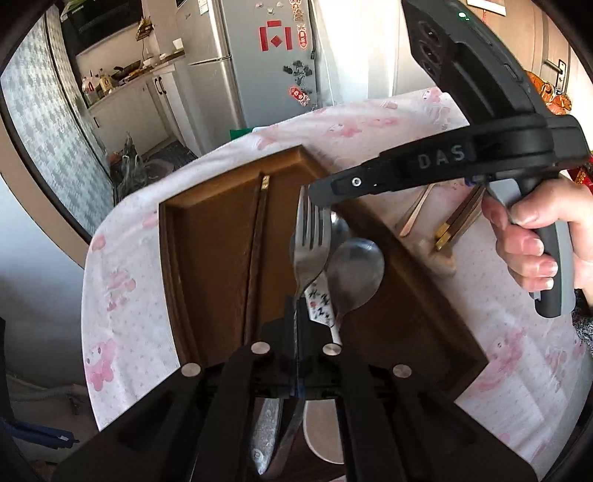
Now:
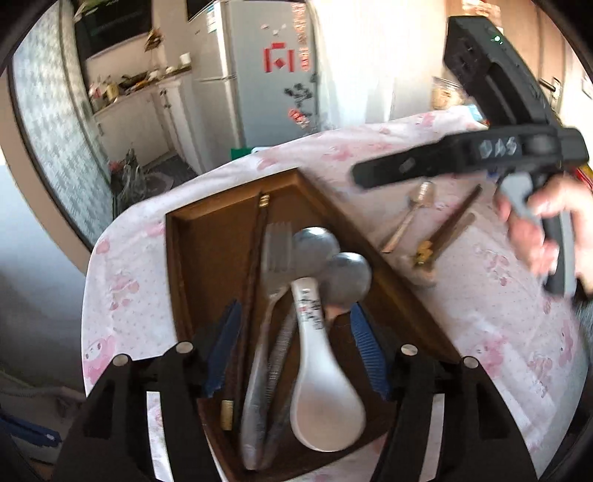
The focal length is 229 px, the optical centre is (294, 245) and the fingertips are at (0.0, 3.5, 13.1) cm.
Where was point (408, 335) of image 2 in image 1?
[428, 329]
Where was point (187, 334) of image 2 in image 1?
[185, 336]
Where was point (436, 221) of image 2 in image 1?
[452, 201]
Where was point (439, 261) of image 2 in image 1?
[458, 246]
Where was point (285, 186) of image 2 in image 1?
[288, 166]
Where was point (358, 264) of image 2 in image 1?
[370, 253]
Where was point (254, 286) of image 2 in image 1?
[257, 279]
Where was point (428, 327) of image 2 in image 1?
[449, 320]
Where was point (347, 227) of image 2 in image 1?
[358, 208]
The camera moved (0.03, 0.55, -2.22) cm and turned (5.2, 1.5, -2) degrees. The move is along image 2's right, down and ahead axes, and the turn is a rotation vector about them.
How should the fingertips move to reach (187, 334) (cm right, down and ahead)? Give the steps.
Match in image 1: (185, 336)
Lens distortion: noticeable, but triangulation still works here
Without the rotation = (185, 336) rotated by (-5.2, -1.5, 2) degrees = (169, 358)
Parallax in y = 358 - 334 = 24 px
Pixels from centre = 358 - 245 = 113 px
Depth = (focal length · move down - pixels from centre · move ahead) / parallax = (229 · 0.55 - 113 · (-2.22)) / 24 = (125.95 - (-250.86)) / 24 = 376.81 / 24 = 15.7 cm
Right of the camera ≈ -8.5 cm
Down from the camera ≈ 7.1 cm
From the fingertips = (right, down, depth) - fingertips = (-8.5, 7.1, 15.7) - (0.0, 3.5, 13.1) = (-8.5, 3.6, 2.6) cm
Would the fingertips close on that exact spot? no
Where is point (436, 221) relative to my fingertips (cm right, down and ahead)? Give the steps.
Match in image 1: (452, 201)
Lens distortion: too large to triangulate
Depth by eye ≈ 24.1 cm
Right of the camera ≈ 17.5 cm
Down from the camera ≈ -3.0 cm
From the fingertips = (right, down, depth) - fingertips = (17.5, -3.0, 24.1) - (0.0, 3.5, 13.1) = (17.5, -6.5, 11.0) cm
Would the fingertips close on that exact spot? no
